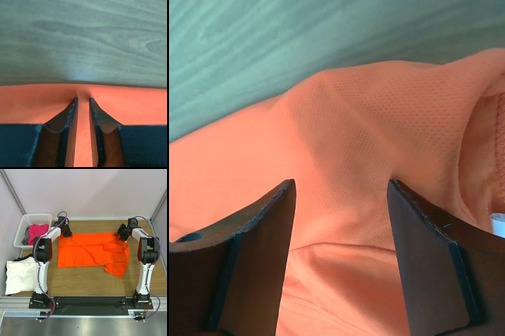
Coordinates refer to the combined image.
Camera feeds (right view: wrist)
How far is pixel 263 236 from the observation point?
0.101 metres

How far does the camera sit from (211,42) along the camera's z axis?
17.9cm

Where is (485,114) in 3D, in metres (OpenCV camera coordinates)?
(0.071, -0.025, 0.123)

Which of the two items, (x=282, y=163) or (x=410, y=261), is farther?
(x=282, y=163)

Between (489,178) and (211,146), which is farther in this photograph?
(211,146)

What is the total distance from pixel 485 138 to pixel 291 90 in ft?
0.357

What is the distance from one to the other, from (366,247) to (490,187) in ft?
0.261

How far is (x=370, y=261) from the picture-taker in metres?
0.168

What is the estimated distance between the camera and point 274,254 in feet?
0.374

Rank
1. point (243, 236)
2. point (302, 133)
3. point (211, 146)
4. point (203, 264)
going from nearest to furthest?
point (203, 264)
point (243, 236)
point (302, 133)
point (211, 146)

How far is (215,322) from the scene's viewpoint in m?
0.066

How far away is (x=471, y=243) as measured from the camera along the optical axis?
74 mm

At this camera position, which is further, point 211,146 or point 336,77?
point 211,146

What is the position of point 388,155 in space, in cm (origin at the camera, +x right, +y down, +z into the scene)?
(2.9, -0.7, 14.7)

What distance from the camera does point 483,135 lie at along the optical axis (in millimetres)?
127

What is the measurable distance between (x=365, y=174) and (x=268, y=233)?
7.0 centimetres

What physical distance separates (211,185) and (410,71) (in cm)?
20.6

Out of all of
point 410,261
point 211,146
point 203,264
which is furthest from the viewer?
point 211,146

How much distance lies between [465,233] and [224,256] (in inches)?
2.87

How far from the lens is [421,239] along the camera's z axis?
97 millimetres

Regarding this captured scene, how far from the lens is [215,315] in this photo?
0.219 feet

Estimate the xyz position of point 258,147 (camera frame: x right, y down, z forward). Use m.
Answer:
(-0.058, -0.016, 0.196)

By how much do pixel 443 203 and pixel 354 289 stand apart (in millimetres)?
85
